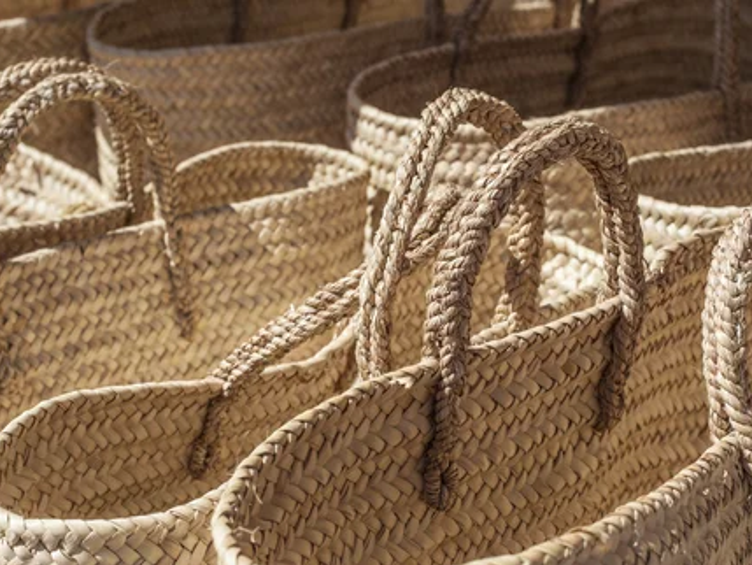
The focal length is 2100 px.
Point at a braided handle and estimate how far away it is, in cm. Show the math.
Pixel: (474, 255)
Opposite edges: (425, 497), (600, 128)
Size in pixels = sqrt((600 - 425)^2 + (497 - 128)^2) = 408 px
Actual size: about 20.0 cm
Distance from the camera = focal length * actual size / size in pixels = 2100 * 20.0 / 408 = 102.9 cm
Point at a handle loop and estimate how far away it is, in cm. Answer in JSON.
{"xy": [735, 337], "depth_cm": 99.5}
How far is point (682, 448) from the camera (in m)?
1.256
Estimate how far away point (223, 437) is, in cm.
117.8
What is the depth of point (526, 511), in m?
1.116
